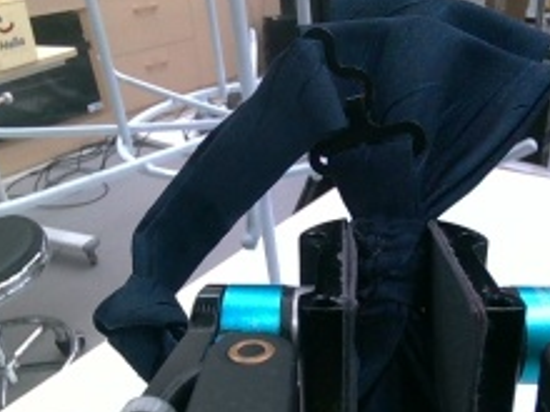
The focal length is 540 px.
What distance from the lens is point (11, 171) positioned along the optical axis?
2.501 m

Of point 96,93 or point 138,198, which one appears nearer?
point 138,198

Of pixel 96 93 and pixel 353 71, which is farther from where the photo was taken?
pixel 96 93

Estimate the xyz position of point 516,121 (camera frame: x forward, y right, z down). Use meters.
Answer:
(0.097, 0.045, -0.016)

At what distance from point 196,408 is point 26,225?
3.781 ft

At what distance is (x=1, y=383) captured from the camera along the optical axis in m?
1.150

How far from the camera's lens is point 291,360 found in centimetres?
6.7

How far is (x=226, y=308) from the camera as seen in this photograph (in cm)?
8.5

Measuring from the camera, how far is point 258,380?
63 mm

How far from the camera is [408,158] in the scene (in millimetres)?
95

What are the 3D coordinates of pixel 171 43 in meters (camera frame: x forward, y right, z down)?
(2.947, -0.525, -0.836)

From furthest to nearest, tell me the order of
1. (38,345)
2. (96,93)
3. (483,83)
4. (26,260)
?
(96,93), (38,345), (26,260), (483,83)

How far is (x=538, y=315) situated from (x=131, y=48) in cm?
291.4

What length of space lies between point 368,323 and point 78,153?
9.056ft

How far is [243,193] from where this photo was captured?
0.369 ft

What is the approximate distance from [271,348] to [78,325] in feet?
5.083

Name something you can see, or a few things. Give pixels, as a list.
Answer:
- small black hanger (363, 131)

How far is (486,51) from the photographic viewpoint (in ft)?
0.335
